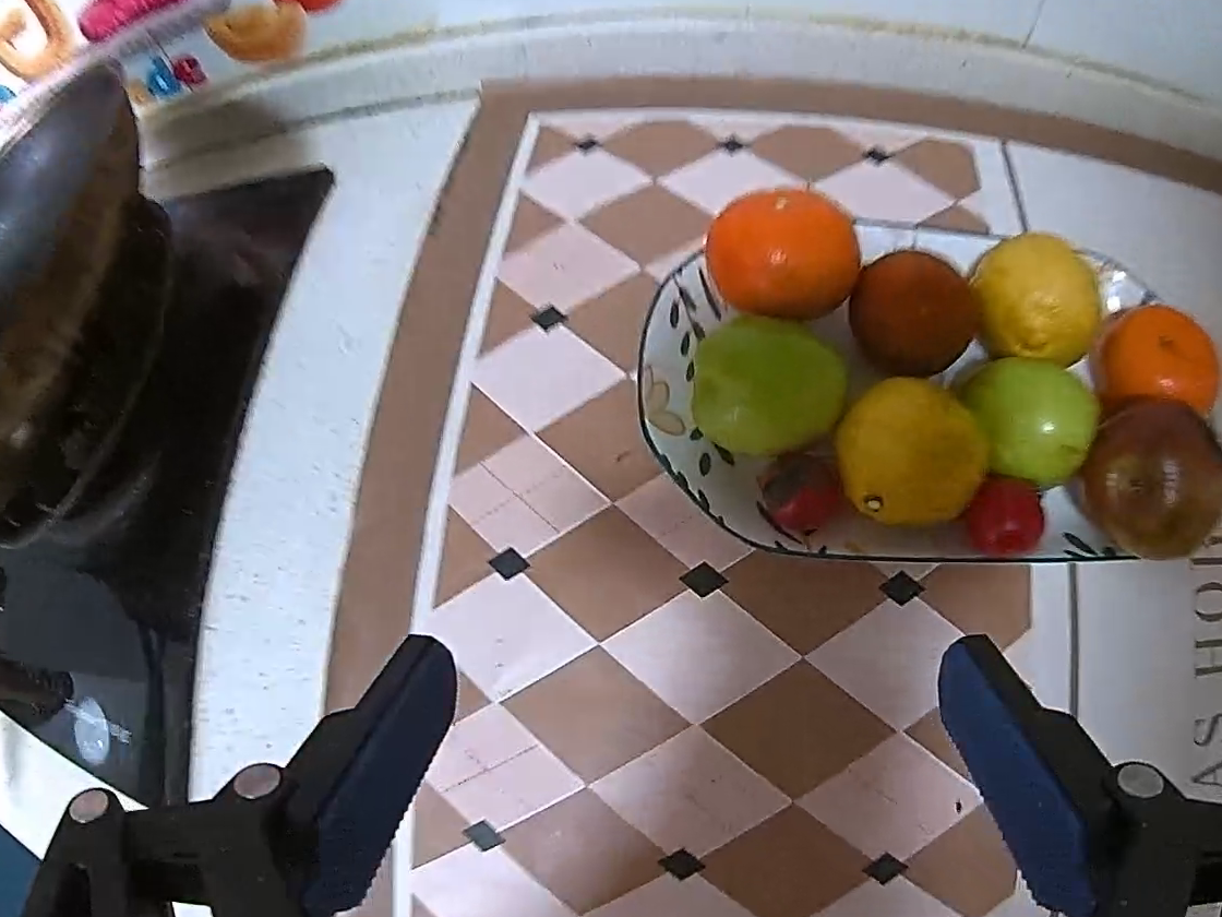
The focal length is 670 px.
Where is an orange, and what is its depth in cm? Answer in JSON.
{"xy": [781, 254], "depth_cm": 25.0}
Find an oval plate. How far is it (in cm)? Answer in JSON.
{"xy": [720, 481], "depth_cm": 27.1}
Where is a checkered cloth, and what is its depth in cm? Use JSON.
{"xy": [715, 871], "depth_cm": 23.5}
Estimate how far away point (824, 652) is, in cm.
26.4
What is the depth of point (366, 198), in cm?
36.0
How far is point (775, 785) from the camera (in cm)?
24.6
